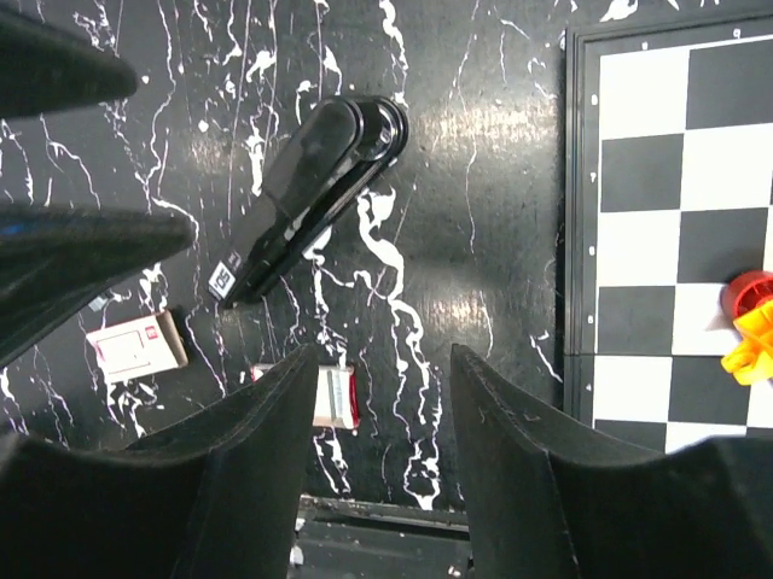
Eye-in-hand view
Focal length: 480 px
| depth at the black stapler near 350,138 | 21.1 cm |
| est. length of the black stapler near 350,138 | 14.6 cm |
